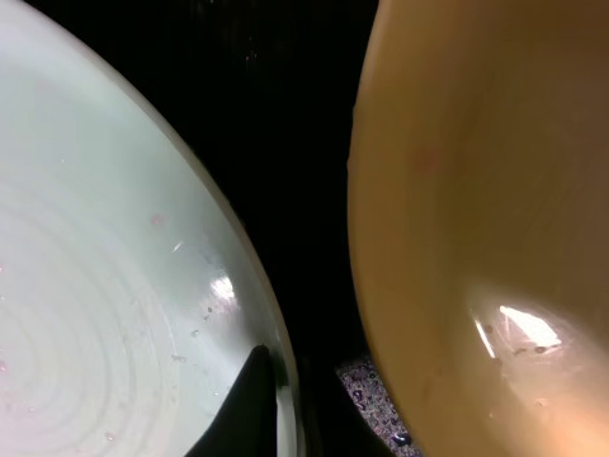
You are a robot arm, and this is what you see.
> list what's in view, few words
white plate, yellowish plate or bowl, black gripper fingers, speckled grey patch, dark background
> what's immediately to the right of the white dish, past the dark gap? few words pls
a yellow-tan dish
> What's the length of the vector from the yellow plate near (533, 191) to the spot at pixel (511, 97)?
18 mm
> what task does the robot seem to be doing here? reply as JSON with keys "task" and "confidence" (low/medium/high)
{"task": "handling dishes, likely grasping or placing a plate by its rim", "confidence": "medium"}
